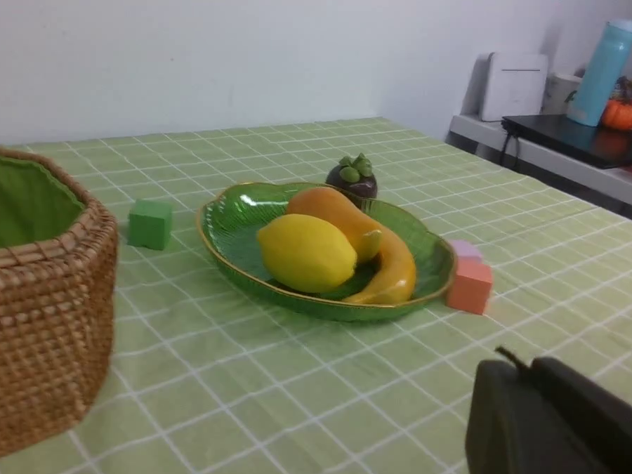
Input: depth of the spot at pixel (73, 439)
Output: 376 millimeters
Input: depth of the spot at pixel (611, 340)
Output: 605 millimeters
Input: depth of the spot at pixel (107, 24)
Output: 779 millimeters
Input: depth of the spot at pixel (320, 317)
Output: 519 millimeters
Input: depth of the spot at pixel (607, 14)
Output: 1607 millimeters
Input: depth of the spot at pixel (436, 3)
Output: 1166 millimeters
